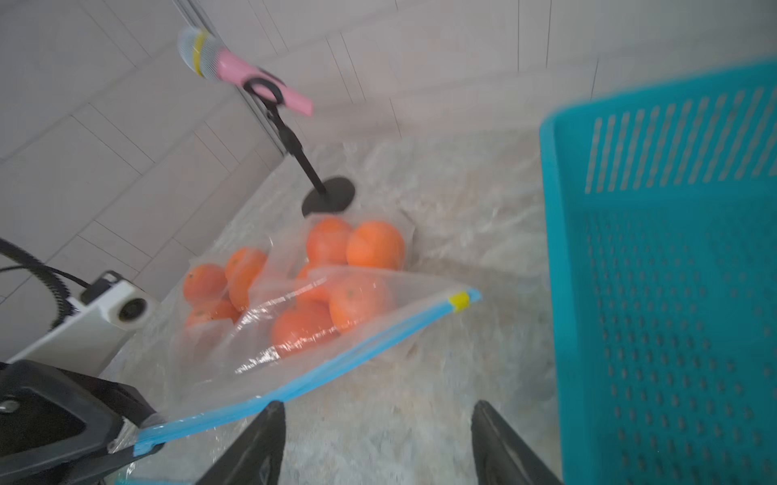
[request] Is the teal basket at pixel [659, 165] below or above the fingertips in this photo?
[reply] The teal basket at pixel [659, 165] appears above the fingertips in the photo.
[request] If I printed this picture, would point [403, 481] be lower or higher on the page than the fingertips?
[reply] Point [403, 481] is lower in the picture.
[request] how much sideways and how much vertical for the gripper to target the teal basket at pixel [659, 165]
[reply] The move is 30.0 centimeters right and 3.4 centimeters up.
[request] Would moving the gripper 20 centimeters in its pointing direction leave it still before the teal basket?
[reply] yes
